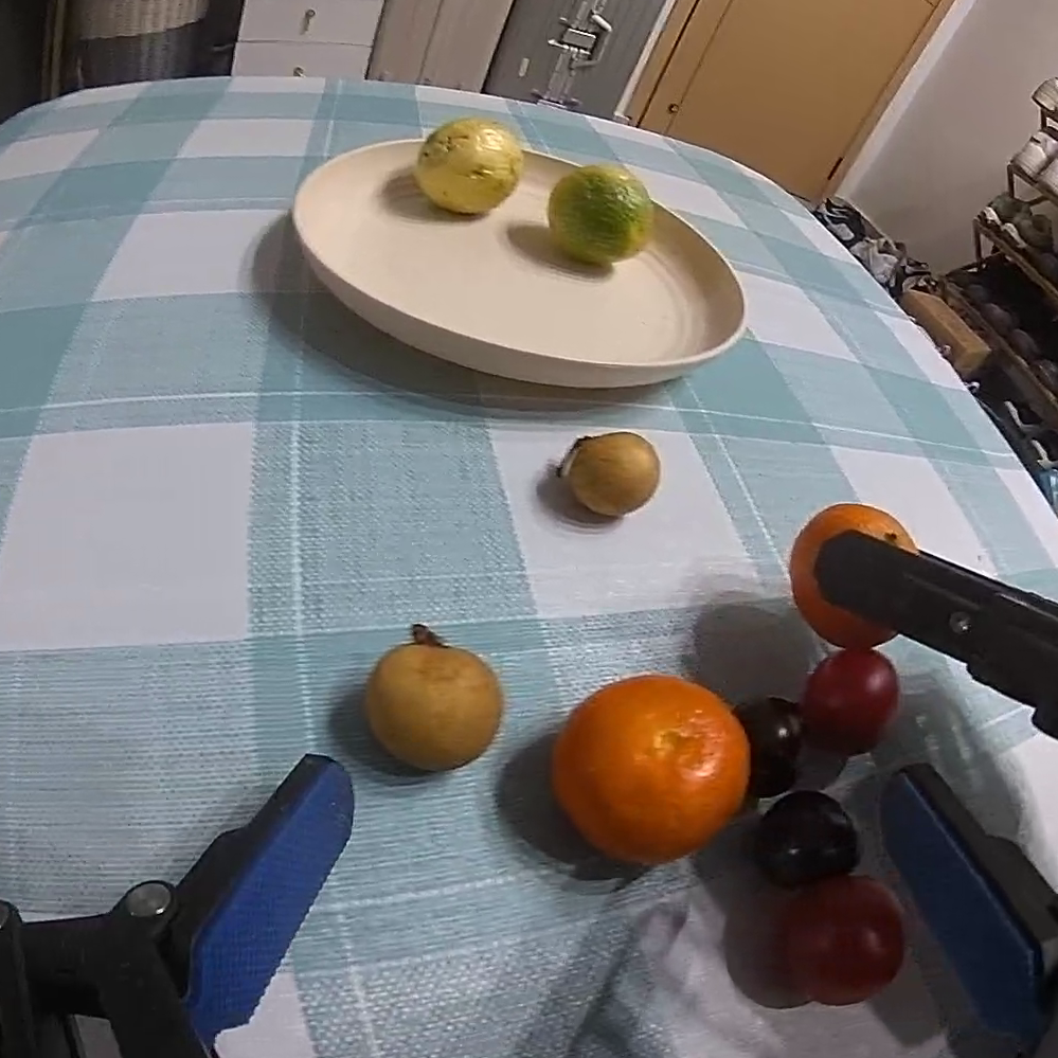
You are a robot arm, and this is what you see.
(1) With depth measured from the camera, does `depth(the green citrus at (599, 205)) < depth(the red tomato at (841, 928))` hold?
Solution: no
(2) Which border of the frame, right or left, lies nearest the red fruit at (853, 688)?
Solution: right
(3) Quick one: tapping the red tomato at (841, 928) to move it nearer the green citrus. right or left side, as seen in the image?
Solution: right
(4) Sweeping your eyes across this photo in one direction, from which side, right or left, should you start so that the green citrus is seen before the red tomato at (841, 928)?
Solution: left
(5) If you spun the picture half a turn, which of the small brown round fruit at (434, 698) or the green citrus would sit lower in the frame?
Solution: the green citrus
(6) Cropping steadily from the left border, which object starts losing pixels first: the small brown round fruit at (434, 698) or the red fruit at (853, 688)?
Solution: the small brown round fruit
